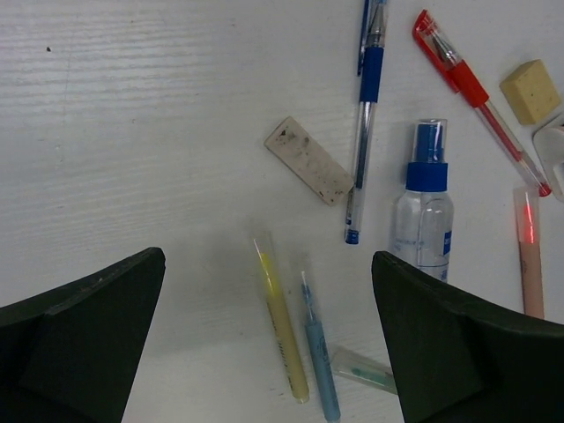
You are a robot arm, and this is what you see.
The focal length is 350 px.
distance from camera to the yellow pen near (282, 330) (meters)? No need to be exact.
About 0.22 metres.
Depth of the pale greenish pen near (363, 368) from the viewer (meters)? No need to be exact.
About 0.24 metres.
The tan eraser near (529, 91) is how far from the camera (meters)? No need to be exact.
About 0.21 metres.
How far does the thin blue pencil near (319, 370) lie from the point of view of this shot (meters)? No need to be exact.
About 0.23 metres.
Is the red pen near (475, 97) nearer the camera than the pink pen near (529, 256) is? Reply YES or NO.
YES.
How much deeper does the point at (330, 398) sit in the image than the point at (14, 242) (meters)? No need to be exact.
About 0.06 metres.
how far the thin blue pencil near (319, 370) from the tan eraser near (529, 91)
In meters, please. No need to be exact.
About 0.22 metres.
